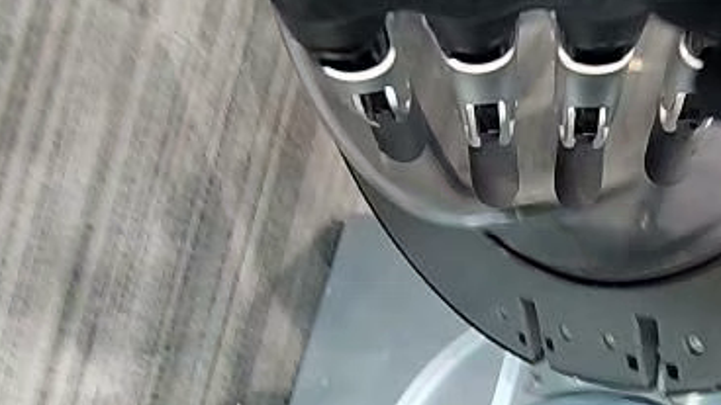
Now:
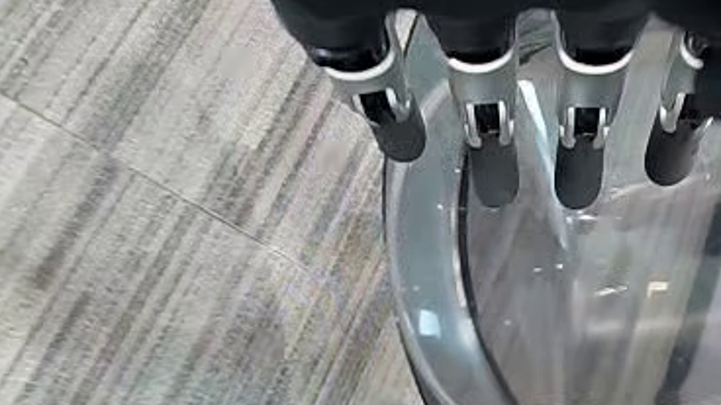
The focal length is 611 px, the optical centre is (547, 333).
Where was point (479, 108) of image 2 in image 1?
on the gripper
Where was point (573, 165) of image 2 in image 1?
on the gripper
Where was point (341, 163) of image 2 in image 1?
out of view
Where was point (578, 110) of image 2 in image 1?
on the gripper
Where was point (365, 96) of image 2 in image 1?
on the gripper
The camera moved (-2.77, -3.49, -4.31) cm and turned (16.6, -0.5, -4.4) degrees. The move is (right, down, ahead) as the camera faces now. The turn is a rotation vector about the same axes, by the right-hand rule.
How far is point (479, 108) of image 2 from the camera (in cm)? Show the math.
Same point in image 1: it moves with the camera, so can't triangulate
Estimated depth: about 14.4 cm
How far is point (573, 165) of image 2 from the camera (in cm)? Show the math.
Same point in image 1: it moves with the camera, so can't triangulate
Estimated depth: about 17.6 cm
